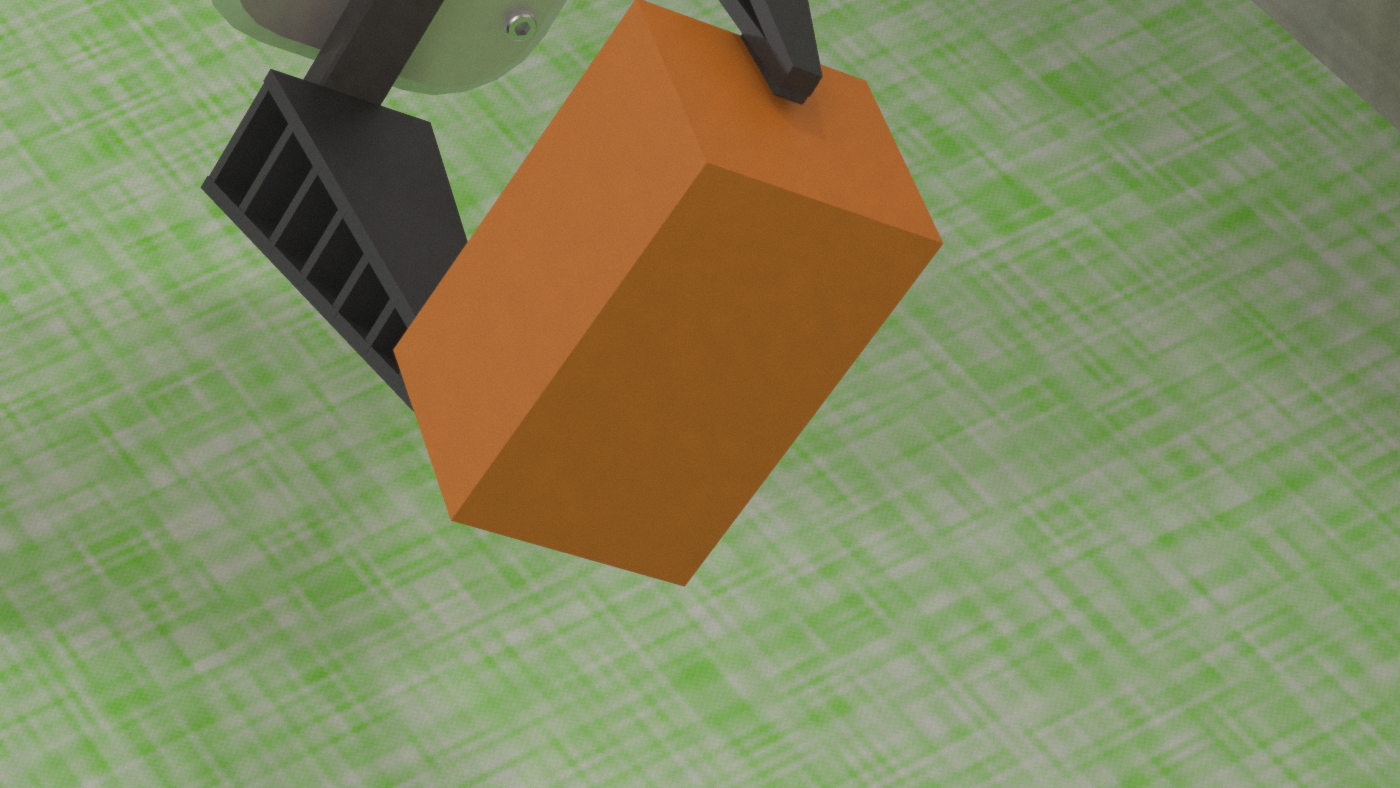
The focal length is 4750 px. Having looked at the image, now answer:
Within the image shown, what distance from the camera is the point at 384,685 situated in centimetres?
85.7

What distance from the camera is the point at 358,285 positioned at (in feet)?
2.253

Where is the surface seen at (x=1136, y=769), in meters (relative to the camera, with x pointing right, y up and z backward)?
(0.077, -0.066, -0.837)

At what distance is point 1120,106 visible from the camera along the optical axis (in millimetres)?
964

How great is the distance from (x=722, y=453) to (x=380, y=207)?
89 mm

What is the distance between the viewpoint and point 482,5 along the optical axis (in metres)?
0.727

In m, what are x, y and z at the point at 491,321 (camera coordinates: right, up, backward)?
(-0.028, 0.010, -0.631)

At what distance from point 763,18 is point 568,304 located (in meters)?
0.046

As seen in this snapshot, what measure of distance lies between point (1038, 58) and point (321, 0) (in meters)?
0.288

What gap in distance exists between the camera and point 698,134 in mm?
601

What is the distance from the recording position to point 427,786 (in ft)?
2.755

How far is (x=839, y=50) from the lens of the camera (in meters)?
0.979

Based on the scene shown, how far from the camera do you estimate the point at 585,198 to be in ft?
2.031

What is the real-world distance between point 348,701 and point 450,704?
18mm

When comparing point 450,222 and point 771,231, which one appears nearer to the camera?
point 771,231

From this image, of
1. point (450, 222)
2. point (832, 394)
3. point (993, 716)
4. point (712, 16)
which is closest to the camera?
point (450, 222)

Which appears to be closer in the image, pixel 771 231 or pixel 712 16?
pixel 771 231
